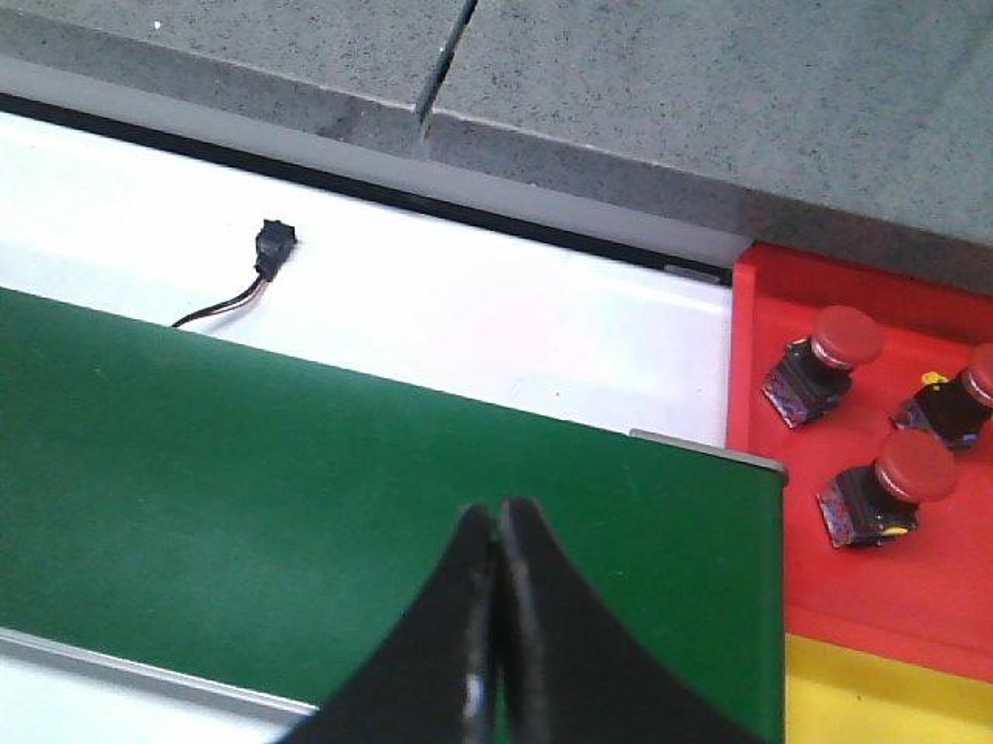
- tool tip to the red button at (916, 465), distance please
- Looks like 320 millimeters.
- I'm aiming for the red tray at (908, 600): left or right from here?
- My answer: right.
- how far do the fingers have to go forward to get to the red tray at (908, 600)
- About 234 millimeters along the axis.
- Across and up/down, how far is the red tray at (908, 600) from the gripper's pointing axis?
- Shift 219 millimeters right and 194 millimeters down.
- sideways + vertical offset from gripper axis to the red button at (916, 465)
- Go 201 millimeters right and 108 millimeters down.
